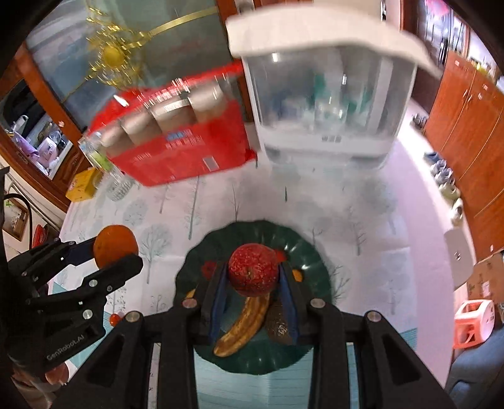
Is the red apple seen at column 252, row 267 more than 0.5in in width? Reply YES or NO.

YES

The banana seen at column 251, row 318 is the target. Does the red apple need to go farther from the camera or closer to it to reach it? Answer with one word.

farther

